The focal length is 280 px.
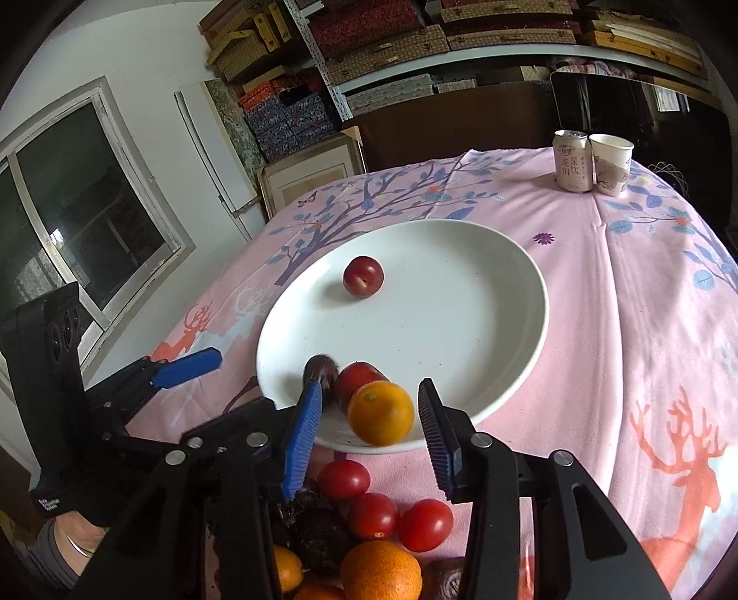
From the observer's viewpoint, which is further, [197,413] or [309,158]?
[309,158]

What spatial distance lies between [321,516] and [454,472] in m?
0.117

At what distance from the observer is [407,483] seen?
15.9 cm

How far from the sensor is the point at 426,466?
0.163m

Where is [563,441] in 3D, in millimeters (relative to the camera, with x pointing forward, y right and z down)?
(134, 120, 79)

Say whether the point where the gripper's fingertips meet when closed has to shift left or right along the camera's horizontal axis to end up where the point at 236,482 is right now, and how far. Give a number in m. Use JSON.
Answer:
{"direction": "left", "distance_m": 0.035}

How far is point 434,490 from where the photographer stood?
14.9 cm

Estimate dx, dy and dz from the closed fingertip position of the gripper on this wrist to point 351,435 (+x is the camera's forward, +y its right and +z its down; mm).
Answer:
(43, -14, 42)

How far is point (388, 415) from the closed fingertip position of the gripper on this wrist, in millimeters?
19

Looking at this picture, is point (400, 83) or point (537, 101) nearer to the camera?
point (537, 101)

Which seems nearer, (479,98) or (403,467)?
(403,467)

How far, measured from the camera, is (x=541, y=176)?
14.84 inches

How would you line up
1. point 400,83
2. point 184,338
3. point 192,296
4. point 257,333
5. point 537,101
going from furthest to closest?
point 192,296
point 400,83
point 537,101
point 184,338
point 257,333

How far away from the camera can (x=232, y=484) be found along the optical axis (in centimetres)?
5.6

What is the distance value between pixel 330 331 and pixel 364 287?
0.055 meters

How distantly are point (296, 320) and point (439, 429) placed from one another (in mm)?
234

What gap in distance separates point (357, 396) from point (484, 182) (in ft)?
1.423

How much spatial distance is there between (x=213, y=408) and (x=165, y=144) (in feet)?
4.663

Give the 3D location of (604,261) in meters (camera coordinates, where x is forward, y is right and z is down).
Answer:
(0.215, 0.239, -0.055)

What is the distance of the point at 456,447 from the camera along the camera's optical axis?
0.247ft

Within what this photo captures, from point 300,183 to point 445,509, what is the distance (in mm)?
1480

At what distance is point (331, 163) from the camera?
1196 millimetres

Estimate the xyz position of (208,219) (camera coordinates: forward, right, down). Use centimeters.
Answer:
(124.0, -84.2, -49.6)

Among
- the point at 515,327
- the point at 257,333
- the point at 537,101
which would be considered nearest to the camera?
the point at 515,327

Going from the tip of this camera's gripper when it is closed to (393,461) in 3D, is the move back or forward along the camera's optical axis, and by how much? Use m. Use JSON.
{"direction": "forward", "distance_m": 0.044}

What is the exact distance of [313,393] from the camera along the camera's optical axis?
0.354 feet

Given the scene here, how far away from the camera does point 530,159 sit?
43.6cm
